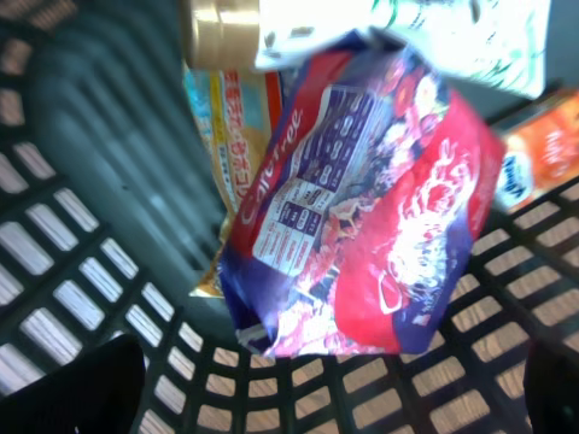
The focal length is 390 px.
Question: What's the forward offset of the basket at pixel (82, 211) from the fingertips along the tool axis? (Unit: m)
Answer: That'd be 0.127 m.

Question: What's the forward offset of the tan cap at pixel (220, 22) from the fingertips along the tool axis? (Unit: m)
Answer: That'd be 0.105 m.

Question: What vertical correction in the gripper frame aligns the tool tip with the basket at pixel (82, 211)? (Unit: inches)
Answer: For the arm to point straight at the basket at pixel (82, 211), its up/down shift in the end effector's frame is 0.8 in down.

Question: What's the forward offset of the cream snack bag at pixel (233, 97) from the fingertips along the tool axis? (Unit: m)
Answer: That'd be 0.124 m.

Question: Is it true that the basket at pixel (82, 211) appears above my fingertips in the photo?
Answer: Yes.

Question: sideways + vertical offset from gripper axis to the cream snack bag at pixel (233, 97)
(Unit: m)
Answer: It's 0.045 m left and 0.042 m up in the gripper's frame.

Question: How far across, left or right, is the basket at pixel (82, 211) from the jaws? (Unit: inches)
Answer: 5.4 in left, roughly.

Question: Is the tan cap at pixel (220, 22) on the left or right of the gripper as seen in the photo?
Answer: The tan cap at pixel (220, 22)? left.

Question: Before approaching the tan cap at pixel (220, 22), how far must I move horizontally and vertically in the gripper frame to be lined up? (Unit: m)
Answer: The alignment correction needed for the tan cap at pixel (220, 22) in the gripper's frame is 0.042 m left and 0.074 m up.

